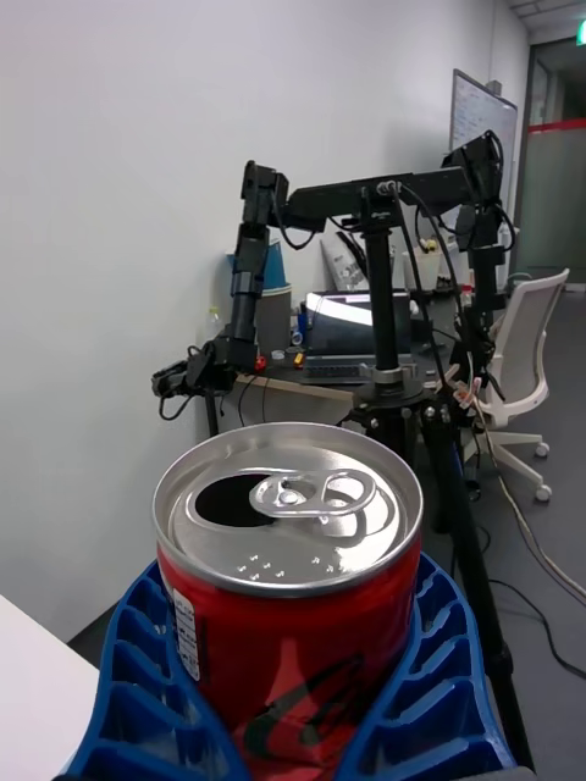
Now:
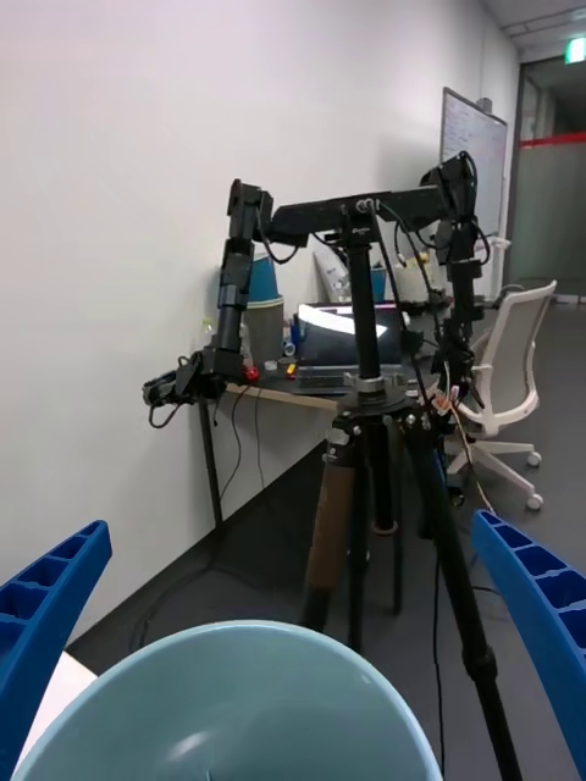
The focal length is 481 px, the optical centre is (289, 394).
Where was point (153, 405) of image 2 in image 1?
[163, 397]
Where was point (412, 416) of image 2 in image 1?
[431, 409]
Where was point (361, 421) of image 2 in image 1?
[379, 414]
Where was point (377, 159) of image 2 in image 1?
[385, 144]
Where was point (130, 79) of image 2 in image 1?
[134, 61]
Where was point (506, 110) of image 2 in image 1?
[515, 93]
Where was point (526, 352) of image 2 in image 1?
[537, 341]
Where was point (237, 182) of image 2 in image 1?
[251, 163]
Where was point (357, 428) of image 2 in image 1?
[374, 421]
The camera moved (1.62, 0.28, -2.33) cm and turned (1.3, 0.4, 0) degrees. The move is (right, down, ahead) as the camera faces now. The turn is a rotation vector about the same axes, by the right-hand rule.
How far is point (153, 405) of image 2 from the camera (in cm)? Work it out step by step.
Same point in image 1: (163, 397)
Lens distortion: small
Without the rotation = (163, 397) rotated by (-1.3, -0.4, 0) degrees = (159, 408)
Parallax in x = 159 − 153 = 6 px, too small to triangulate
Depth by eye ≈ 75.8 cm
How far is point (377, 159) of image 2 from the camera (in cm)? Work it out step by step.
Same point in image 1: (385, 144)
Lens distortion: small
Without the rotation = (385, 144) rotated by (-1.3, -0.4, 0) degrees = (380, 158)
Parallax in x = 380 − 377 = 3 px, too small to triangulate
Depth by eye ≈ 277.4 cm
